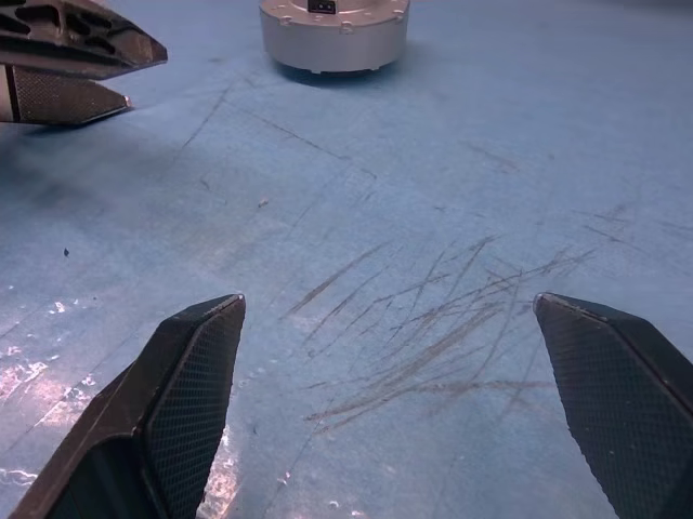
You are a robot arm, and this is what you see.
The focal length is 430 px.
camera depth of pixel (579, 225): 0.171 metres
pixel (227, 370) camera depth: 0.092 metres
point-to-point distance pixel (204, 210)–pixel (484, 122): 0.149 metres
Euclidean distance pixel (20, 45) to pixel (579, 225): 0.215 metres
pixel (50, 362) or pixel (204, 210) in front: pixel (50, 362)
